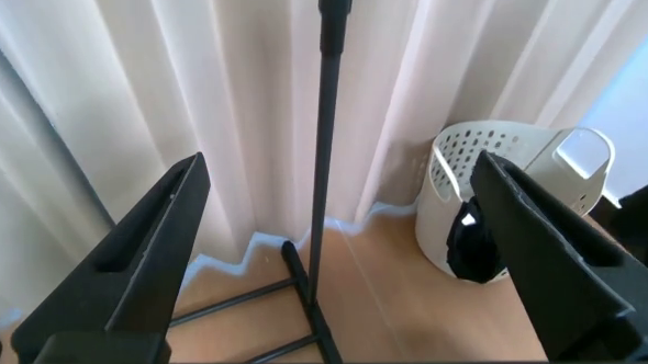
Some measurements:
- Is it the surface at (179, 101) or the surface at (289, 240) that's closer to the camera? Tell me briefly.
- It's the surface at (179, 101).
- depth of the surface at (164, 15)
Tell me briefly.
- I'd say 0.479 m.
- Need to know the nearer one: the surface at (398, 15) or the surface at (208, 250). Tell me briefly.
- That's the surface at (398, 15).
- So how far away from us is the surface at (410, 241) in this picture? Tell me briefly.
- The depth is 1.139 m.
- Checking: how far is the surface at (416, 220) from my camera right now? Tell me briefly.
- The camera is 1.114 m from the surface at (416, 220).
